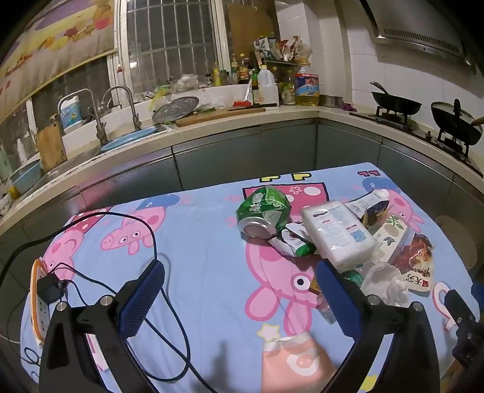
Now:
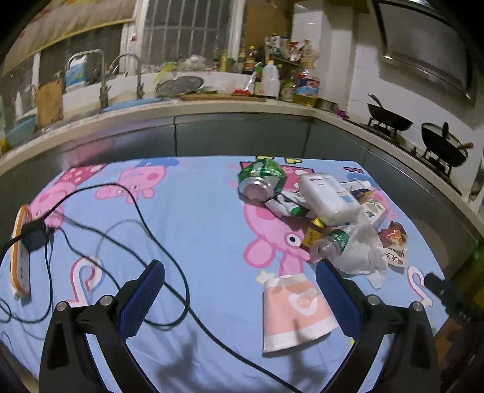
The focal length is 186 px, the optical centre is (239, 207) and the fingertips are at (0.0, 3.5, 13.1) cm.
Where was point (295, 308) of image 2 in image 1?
[294, 369]
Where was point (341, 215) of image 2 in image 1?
[351, 260]
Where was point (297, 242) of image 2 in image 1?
[305, 285]
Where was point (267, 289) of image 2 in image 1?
[264, 352]
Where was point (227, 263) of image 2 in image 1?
[228, 319]
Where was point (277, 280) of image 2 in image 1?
[274, 344]
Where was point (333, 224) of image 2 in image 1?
[342, 270]
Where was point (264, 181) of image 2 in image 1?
[263, 219]
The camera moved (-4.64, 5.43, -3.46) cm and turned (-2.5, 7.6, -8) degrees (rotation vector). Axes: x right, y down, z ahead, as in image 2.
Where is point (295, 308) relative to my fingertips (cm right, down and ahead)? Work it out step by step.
Same point in image 1: (294, 369)
Lens distortion: large, but it mostly cancels out here
Without the rotation = (294, 369) rotated by (2.5, -7.6, 8) degrees = (246, 356)
Disparity in x = 246 - 295 = -49 px
Pixels from centre = 246 - 239 = 7 px
Depth = (focal length × move right - pixels from centre × move ahead) / disparity = (186 × (-4.64) - 7 × (-3.46)) / (-49) = (-863.04 - (-24.22)) / (-49) = -838.82 / (-49) = 17.1 cm
Right of the camera ≈ 6.0 cm
Down from the camera ≈ 10.7 cm
Offset = (right, down, depth) - fingertips = (6.0, 10.7, 17.1) - (0.0, 3.5, 13.1) = (6.0, 7.2, 4.0) cm
Between the fingers? no
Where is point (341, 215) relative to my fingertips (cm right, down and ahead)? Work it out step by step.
Same point in image 1: (351, 260)
Lens distortion: too large to triangulate
Depth by eye ≈ 22.1 cm
Right of the camera ≈ 13.6 cm
Down from the camera ≈ 1.0 cm
Offset = (right, down, depth) - fingertips = (13.6, 1.0, 22.1) - (0.0, 3.5, 13.1) = (13.6, -2.5, 9.0) cm
Between the fingers? no
